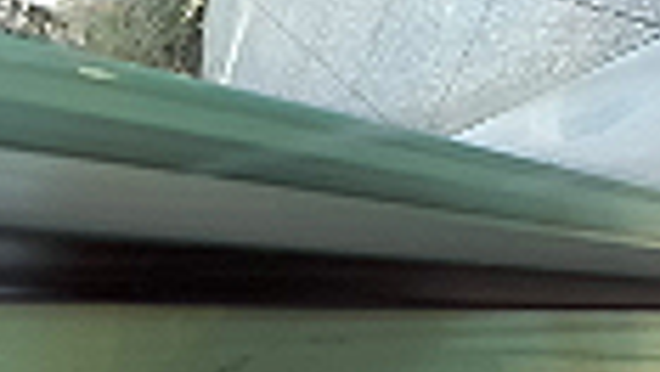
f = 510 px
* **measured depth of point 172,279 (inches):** 4.8
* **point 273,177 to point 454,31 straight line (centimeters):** 114.4
